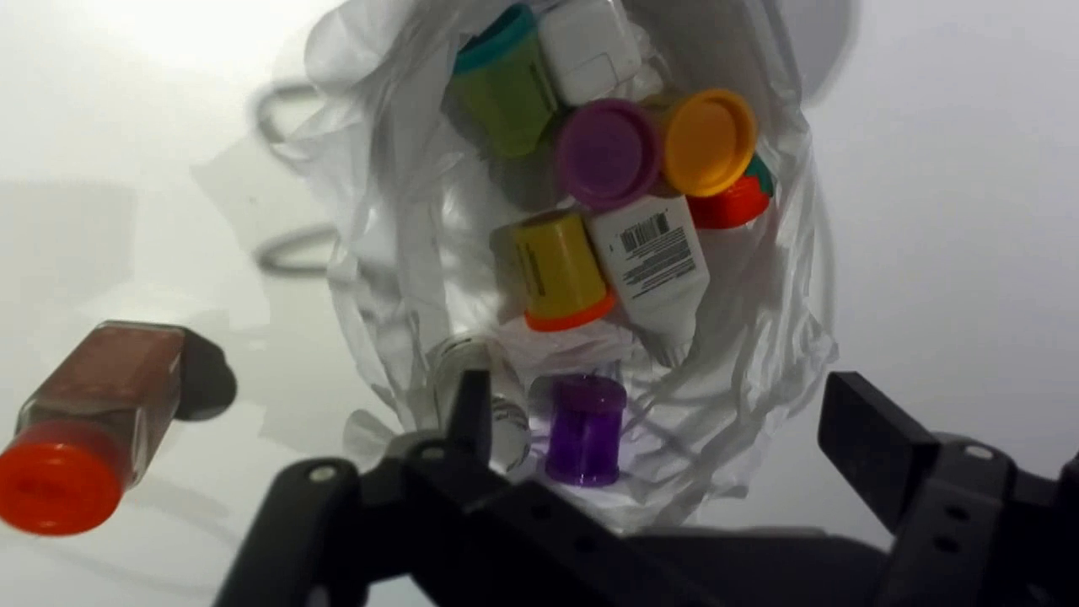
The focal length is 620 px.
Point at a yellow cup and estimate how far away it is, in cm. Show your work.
Location: (560, 265)
Edge pixels: (539, 216), (575, 327)
Span in the image = √((575 - 539)² + (327 - 216)²) = 117 px
Actual span ≈ 6.1 cm
Distance = focal length · actual span / span in the image = 620 · 6.1 / 117 = 32.3 cm
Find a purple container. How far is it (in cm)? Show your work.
Location: (585, 437)
Edge pixels: (580, 485), (590, 375)
Span in the image = √((590 - 580)² + (485 - 375)²) = 110 px
Actual span ≈ 6.5 cm
Distance = focal length · actual span / span in the image = 620 · 6.5 / 110 = 36.6 cm
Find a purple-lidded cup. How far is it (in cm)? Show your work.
Location: (609, 153)
Edge pixels: (602, 99), (614, 207)
Span in the image = √((614 - 602)² + (207 - 99)²) = 109 px
Actual span ≈ 5.0 cm
Distance = focal length · actual span / span in the image = 620 · 5.0 / 109 = 28.4 cm
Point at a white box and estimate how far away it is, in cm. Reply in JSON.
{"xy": [588, 51], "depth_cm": 29.3}
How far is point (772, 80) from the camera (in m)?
0.29
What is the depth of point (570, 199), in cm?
34.6
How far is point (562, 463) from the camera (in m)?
0.36
